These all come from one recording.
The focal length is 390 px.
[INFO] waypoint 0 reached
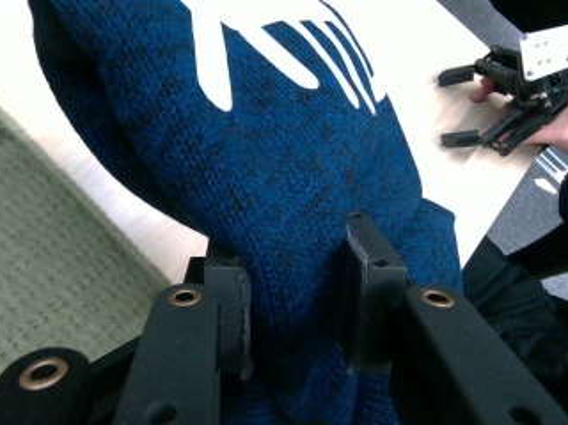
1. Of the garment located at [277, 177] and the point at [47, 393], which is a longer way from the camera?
garment located at [277, 177]
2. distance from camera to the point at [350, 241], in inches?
3.5
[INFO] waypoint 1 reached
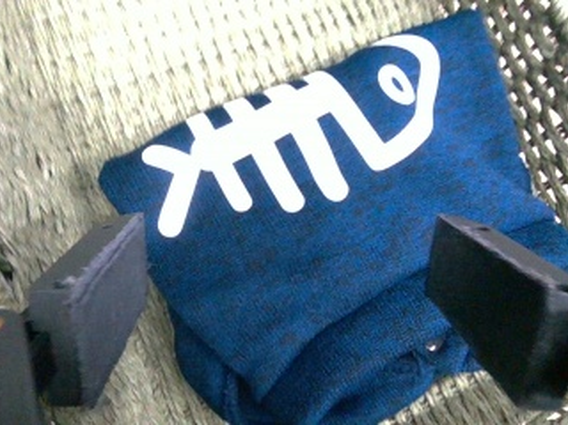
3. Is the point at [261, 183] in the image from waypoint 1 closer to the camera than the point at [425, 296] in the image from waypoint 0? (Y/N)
N
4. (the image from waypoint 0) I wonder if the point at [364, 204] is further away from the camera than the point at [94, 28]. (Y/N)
Y
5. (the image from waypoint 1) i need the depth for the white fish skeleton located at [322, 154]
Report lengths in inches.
6.5
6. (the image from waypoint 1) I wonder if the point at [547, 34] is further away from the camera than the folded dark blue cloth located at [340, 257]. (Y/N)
Y
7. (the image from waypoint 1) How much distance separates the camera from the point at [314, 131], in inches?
6.6
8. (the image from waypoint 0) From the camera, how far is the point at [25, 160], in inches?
13.4
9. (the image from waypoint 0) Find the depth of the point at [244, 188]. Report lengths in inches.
3.1
